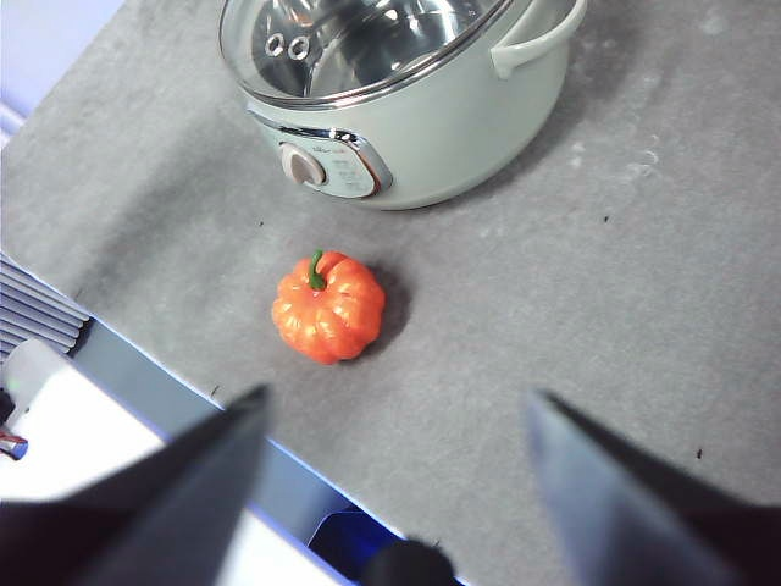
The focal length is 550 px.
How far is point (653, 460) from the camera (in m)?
0.09
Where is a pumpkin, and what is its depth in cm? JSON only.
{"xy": [327, 307], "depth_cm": 38.2}
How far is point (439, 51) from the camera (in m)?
0.32
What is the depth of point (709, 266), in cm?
34.8
